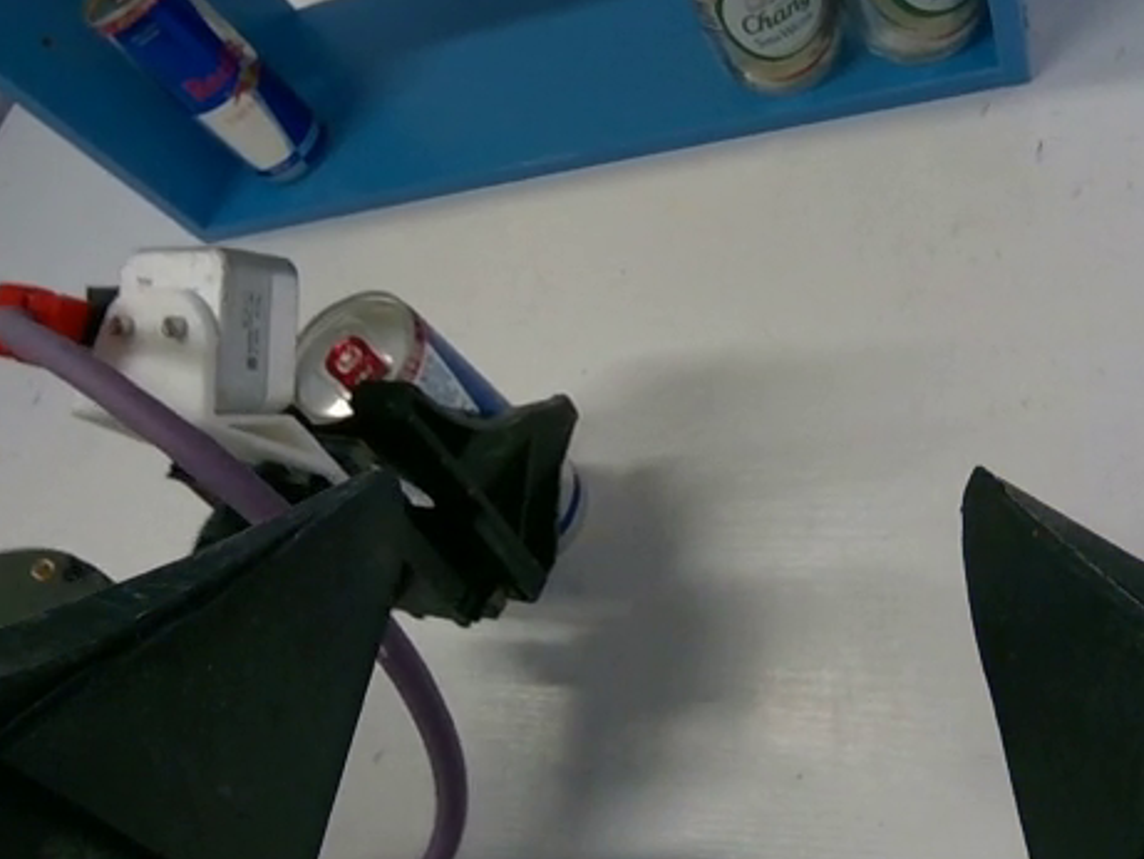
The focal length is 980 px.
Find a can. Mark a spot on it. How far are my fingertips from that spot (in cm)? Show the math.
Where the fingertips would meet: pixel (676, 501), depth ≈ 14.9 cm
Can: pixel (142, 6), depth ≈ 49.6 cm
Forward = object depth − fingertip depth = 49.6 − 14.9 = 34.7 cm
Right of the fingertips ≈ -28.7 cm
Down from the fingertips ≈ -21.1 cm
Straight-line distance = √(forward² + right² + down²) = √(34.7² + (-28.7)² + (-21.1)²) = 49.7 cm
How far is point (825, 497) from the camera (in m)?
0.384
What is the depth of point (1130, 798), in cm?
8.8
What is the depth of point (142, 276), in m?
0.250
